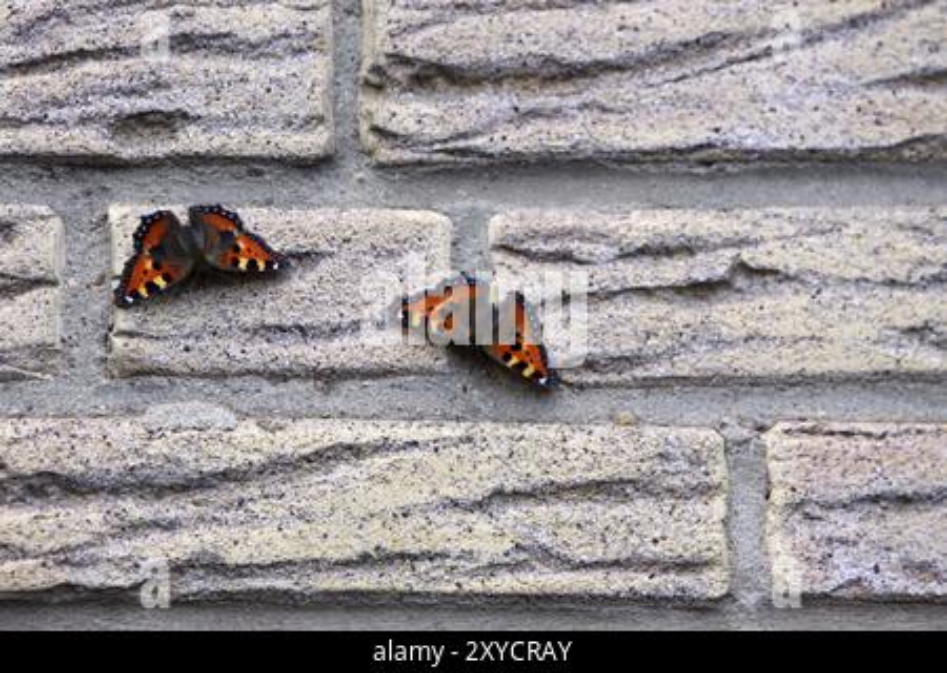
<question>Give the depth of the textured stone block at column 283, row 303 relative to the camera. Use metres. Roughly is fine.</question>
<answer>0.83 metres</answer>
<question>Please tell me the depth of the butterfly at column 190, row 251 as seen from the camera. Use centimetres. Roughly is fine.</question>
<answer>81 centimetres</answer>
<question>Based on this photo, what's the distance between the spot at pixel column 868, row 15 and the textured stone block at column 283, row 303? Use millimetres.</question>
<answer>198 millimetres</answer>
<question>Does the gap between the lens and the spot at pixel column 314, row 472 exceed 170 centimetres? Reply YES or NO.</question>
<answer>NO</answer>
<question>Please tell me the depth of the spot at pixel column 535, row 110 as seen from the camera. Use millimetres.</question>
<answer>826 millimetres</answer>
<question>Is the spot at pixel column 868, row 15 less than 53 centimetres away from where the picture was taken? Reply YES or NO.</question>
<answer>NO</answer>
